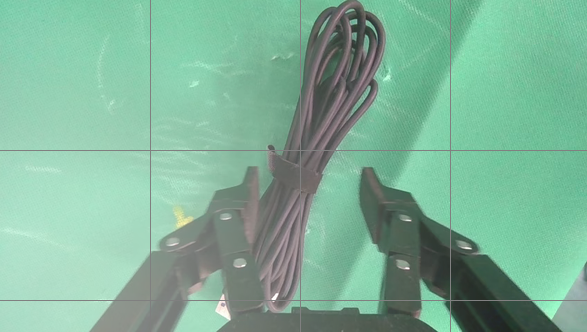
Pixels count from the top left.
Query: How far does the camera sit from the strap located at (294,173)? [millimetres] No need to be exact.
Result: about 151 mm
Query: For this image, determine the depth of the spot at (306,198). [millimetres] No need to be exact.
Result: about 163 mm
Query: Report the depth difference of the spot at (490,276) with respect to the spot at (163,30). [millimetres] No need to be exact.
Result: about -70 mm
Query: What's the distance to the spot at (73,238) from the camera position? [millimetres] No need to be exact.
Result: about 177 mm
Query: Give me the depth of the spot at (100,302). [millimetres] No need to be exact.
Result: about 184 mm
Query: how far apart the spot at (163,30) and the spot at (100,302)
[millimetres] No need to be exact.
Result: about 167 mm
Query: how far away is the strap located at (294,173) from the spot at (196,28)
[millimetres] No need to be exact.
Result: about 95 mm
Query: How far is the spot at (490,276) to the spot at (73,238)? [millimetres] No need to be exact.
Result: about 210 mm
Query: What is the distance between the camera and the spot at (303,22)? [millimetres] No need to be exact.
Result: about 163 mm
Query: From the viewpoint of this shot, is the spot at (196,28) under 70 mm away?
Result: no
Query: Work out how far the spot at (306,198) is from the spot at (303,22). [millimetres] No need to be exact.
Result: about 96 mm
